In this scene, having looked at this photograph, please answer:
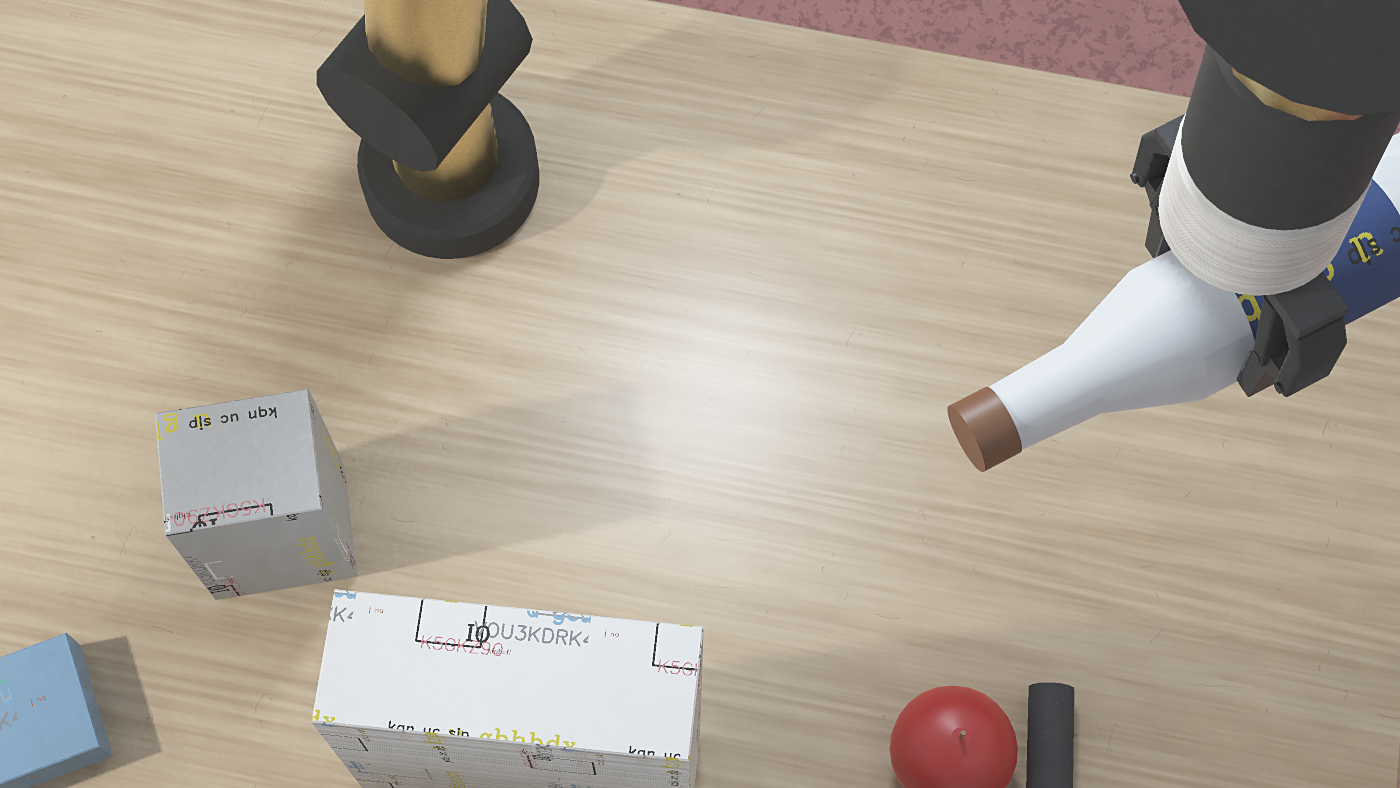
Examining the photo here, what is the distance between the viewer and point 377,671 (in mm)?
906

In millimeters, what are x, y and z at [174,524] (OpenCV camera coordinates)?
(-265, 66, 1035)

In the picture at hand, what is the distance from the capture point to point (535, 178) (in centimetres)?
121.9

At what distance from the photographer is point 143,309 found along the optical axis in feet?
3.974

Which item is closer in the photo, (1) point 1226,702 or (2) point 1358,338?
(1) point 1226,702

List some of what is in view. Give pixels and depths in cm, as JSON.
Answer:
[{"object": "bottle", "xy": [1168, 338], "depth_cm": 80.7}]

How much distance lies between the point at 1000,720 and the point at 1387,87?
56.6cm

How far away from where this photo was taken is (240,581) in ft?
3.686

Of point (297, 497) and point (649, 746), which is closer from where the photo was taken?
point (649, 746)

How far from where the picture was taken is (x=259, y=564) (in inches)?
43.41

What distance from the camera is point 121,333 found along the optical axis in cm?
120.6

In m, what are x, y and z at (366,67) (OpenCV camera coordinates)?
(-0.173, -0.169, 1.065)

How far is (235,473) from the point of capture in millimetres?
1046

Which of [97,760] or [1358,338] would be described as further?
[1358,338]

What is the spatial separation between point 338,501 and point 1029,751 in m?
0.397

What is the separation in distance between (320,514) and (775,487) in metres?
0.269

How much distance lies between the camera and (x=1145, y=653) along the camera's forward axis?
1139mm

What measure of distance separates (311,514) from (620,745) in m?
0.240
